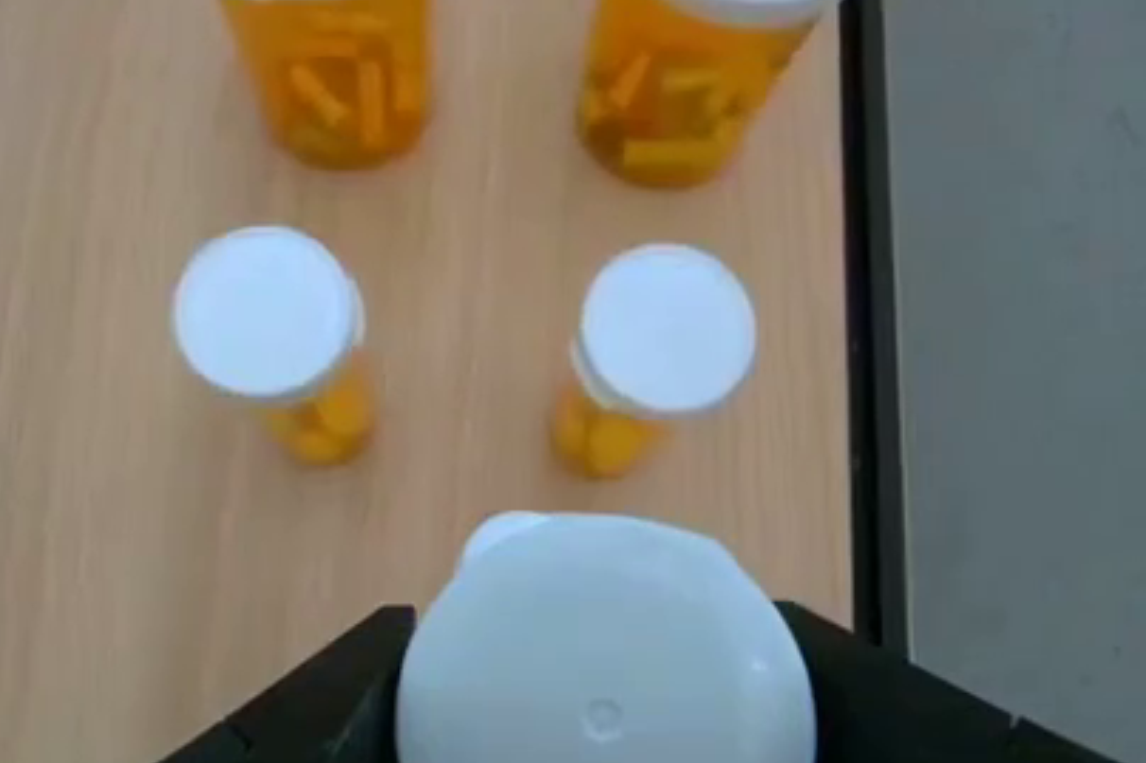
Question: Before the grasp: does the white cap seen at 265,296 fit within a 2 in grip aperture?
[1] Yes
[2] No
Answer: [1]

